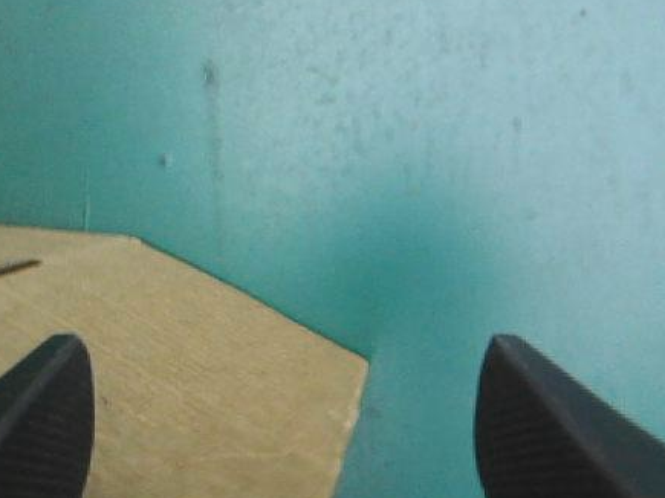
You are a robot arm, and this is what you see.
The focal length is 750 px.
**Question:** Which is closer to where the photo was taken from, the spot at (84, 359) or the spot at (231, 122)?
A. the spot at (84, 359)
B. the spot at (231, 122)
**Answer:** A. the spot at (84, 359)

**Question:** Estimate the camera's range to the spot at (526, 292).
A. 544 millimetres
B. 2207 millimetres
C. 270 millimetres
D. 1096 millimetres
**Answer:** C. 270 millimetres

**Question:** For this image, determine the depth of the spot at (384, 6).
A. 1502 millimetres
B. 266 millimetres
C. 843 millimetres
D. 474 millimetres
**Answer:** B. 266 millimetres

**Question:** What's the distance from my viewpoint to the spot at (607, 336)?
A. 468 millimetres
B. 269 millimetres
**Answer:** B. 269 millimetres

**Question:** Compute the norm of the vector from the spot at (384, 6) to the spot at (84, 359).
A. 1119 millimetres
B. 191 millimetres
C. 620 millimetres
D. 344 millimetres
**Answer:** B. 191 millimetres

**Question:** Find the depth of the spot at (113, 208).
A. 148 millimetres
B. 283 millimetres
**Answer:** B. 283 millimetres

